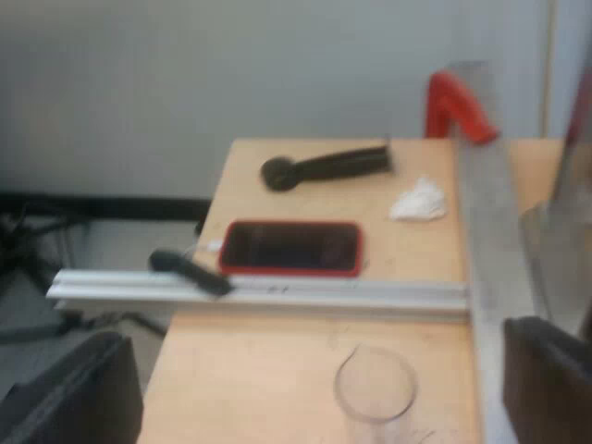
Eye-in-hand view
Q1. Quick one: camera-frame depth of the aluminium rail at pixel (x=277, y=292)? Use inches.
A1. About 21 inches from the camera.

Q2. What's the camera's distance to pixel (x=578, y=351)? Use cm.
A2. Pixel (x=578, y=351) sits about 10 centimeters away.

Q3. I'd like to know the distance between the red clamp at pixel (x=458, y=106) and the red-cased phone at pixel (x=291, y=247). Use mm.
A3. About 255 millimeters apart.

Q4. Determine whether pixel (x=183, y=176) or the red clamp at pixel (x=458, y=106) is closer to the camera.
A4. That would be the red clamp at pixel (x=458, y=106).

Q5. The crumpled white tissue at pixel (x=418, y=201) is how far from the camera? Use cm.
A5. Roughly 61 centimeters from the viewpoint.

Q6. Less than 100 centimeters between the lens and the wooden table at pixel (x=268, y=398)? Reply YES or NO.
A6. YES.

